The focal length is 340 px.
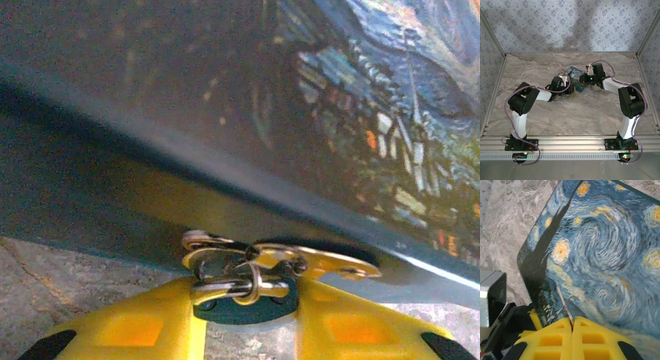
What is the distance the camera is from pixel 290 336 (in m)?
0.13

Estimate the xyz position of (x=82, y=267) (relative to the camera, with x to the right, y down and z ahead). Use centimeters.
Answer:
(-4.2, 2.3, 9.0)

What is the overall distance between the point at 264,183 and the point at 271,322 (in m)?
0.05

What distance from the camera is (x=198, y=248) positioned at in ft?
0.24

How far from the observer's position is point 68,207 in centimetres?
6.1

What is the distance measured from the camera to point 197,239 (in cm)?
7.0

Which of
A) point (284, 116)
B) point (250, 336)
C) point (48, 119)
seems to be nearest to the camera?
point (48, 119)

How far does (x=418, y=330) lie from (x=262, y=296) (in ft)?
0.12

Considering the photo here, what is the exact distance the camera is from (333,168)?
0.213 feet

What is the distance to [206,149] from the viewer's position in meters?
0.05

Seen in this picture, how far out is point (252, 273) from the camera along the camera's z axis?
0.08 metres

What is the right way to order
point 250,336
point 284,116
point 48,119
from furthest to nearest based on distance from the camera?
1. point 250,336
2. point 284,116
3. point 48,119

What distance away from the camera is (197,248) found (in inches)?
2.85

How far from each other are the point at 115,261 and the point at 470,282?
9.1 centimetres

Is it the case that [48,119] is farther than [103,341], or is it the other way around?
[103,341]

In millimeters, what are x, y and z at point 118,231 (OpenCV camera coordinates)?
(-25, 11, 70)

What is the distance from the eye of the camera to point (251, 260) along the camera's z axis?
2.89 inches

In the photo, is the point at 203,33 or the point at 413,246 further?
the point at 413,246

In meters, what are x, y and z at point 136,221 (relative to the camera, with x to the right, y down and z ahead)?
(-0.020, 0.008, 0.065)

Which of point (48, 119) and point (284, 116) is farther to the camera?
point (284, 116)

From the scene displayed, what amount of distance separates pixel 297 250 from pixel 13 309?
0.07 meters

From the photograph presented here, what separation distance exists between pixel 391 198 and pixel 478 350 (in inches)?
8.23

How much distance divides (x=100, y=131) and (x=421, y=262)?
7.0 cm
